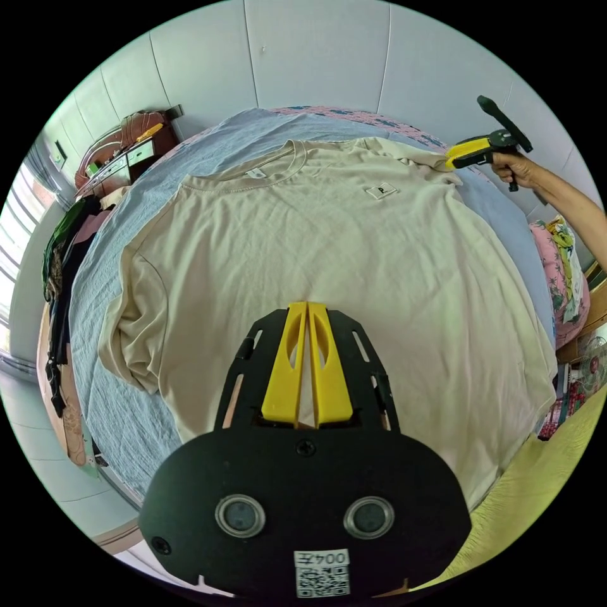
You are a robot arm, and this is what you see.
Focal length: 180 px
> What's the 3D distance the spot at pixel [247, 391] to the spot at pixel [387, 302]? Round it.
8 inches.
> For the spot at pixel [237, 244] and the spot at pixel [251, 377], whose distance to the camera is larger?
The spot at pixel [237, 244].
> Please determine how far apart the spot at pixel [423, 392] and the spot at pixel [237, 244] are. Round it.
13 inches.
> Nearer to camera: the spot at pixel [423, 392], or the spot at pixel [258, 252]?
The spot at pixel [423, 392].
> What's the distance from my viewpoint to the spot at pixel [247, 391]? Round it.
3 inches.
